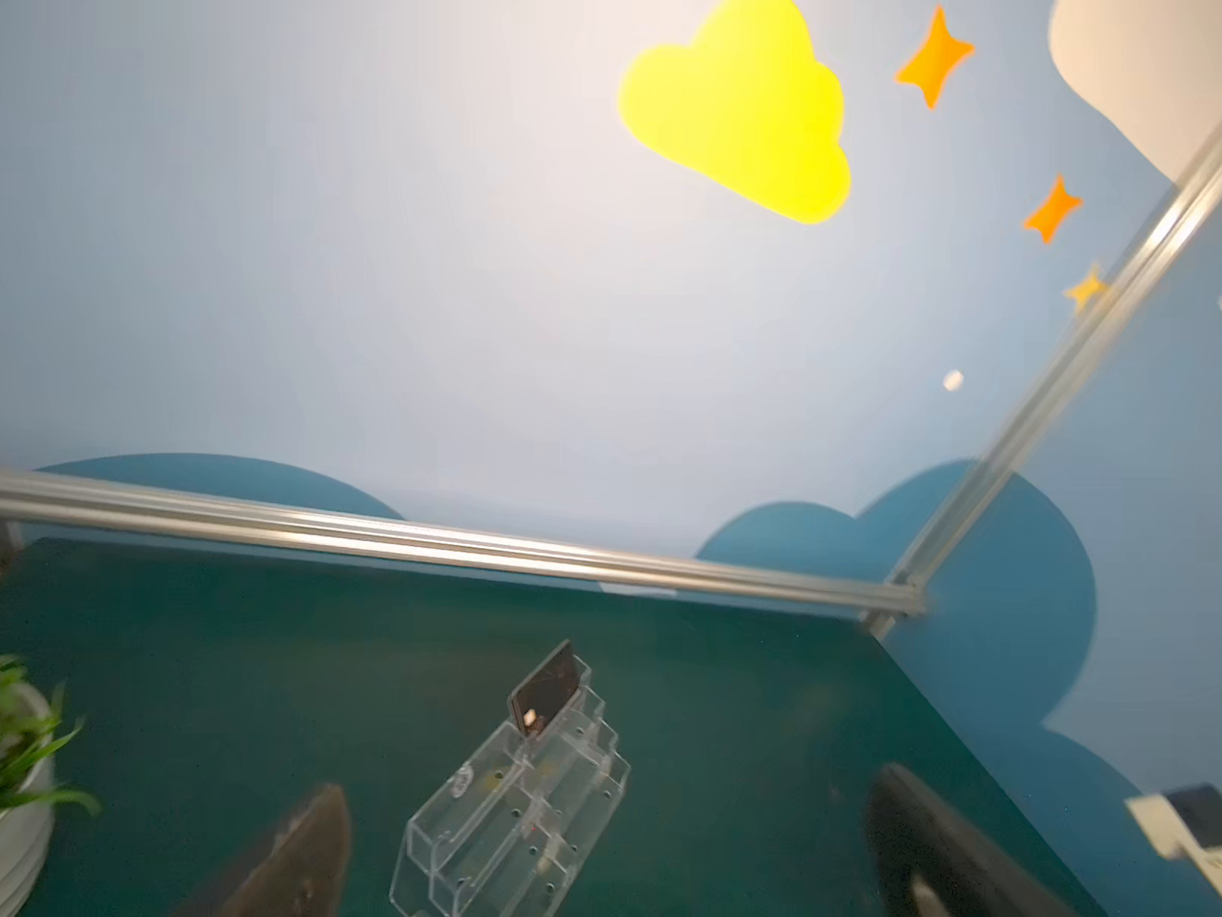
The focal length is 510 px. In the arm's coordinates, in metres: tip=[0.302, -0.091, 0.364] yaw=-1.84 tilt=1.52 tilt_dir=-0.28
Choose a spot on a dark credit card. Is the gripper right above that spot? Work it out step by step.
Dark credit card: pixel (550, 685)
Where the gripper would land: below the picture
Gap right in the picture ≈ 0.049 m
Gap up in the picture ≈ 0.230 m
Picture right, in the arm's axes = (cos(yaw), sin(yaw)) = (cos(-1.84), sin(-1.84)) = (-0.266, -0.964)
Picture up, in the arm's axes = (-sin(yaw), cos(yaw)) = (0.964, -0.266)
Move = gap right · picture right + gap up · picture up = 0.049 · (-0.266, -0.964) + 0.230 · (0.964, -0.266) = (0.209, -0.108) m
New position = tip + move = (0.302, -0.091) + (0.209, -0.108) = (0.511, -0.199) m
Distance to move = √(0.209² + (-0.108)²) = 0.235 m
Lined up (within 0.02 m)? 0.235 ≥ 0.02, so no
